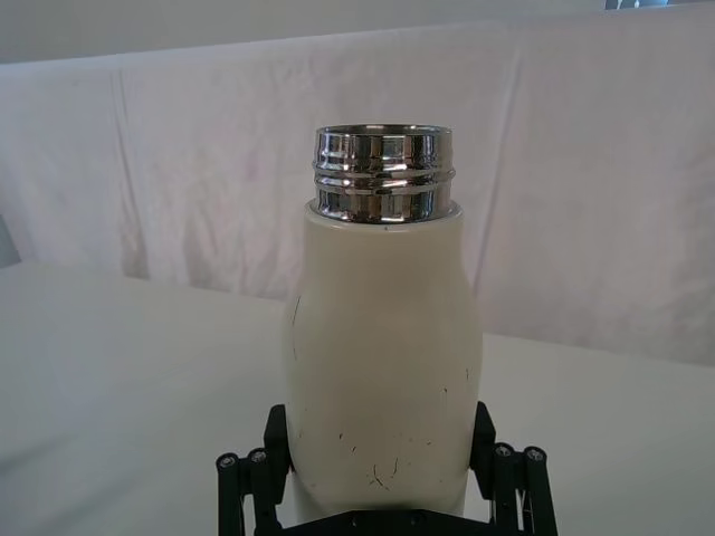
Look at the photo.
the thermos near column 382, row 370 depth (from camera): 4.9 in.
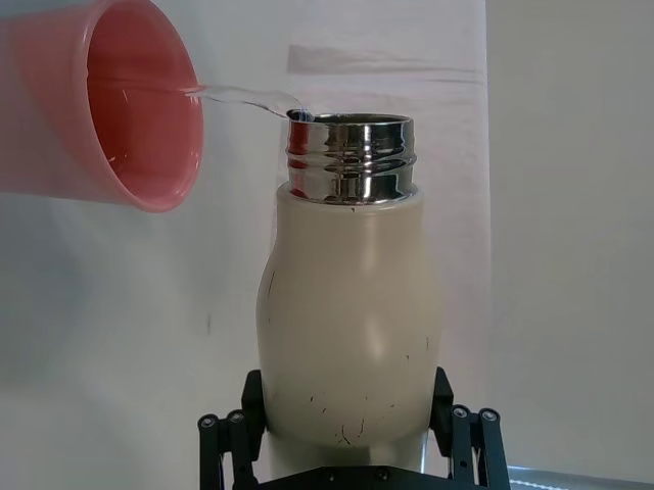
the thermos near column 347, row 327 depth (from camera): 4.9 in.
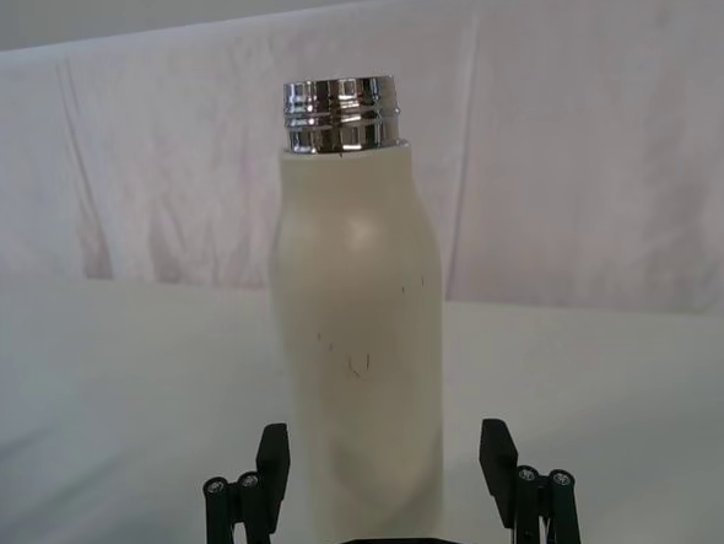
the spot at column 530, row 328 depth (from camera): 17.8 in.
